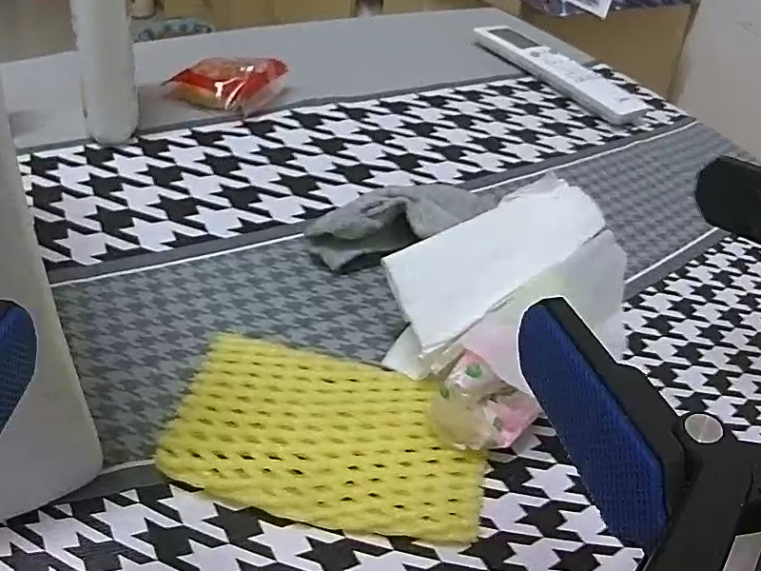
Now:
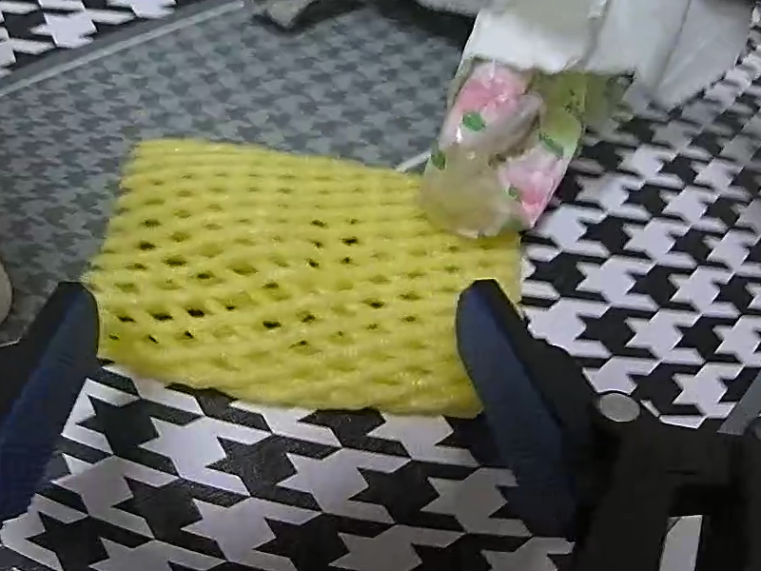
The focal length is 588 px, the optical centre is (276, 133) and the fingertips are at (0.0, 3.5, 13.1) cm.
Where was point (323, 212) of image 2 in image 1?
[349, 406]
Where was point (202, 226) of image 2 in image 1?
[256, 404]
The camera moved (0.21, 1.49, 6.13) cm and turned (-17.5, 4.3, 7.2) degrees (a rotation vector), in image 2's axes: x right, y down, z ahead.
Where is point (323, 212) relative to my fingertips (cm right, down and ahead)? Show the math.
In image 1: (349, 406)
Lens distortion: too large to triangulate
Estimated depth ~ 15.9 cm
Right of the camera = (x - centre x) * depth / focal length = (323 - 276) * 15.9 / 588 = 1.3 cm
Down from the camera = (y - centre y) * depth / focal length = (212 - 133) * 15.9 / 588 = 2.1 cm
From the fingertips = (right, down, depth) - fingertips = (1.3, 2.1, 15.9) - (0.0, 3.5, 13.1) = (1.3, -1.4, 2.8) cm
Between the fingers? no
